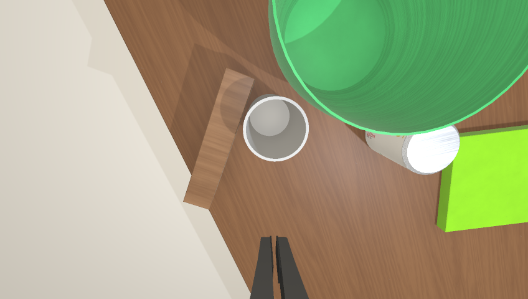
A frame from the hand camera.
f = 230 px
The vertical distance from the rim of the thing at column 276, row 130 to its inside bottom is 12.1cm.
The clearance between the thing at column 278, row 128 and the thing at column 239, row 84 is 0.5cm.
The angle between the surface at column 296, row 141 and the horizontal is 90 degrees.
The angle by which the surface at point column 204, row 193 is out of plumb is 90 degrees.
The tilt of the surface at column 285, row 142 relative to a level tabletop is 89 degrees.
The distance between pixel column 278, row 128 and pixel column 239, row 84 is 11.8cm.
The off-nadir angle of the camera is 16 degrees.
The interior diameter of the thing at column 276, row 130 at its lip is 6.8cm.
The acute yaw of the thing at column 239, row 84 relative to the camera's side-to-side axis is 69 degrees.
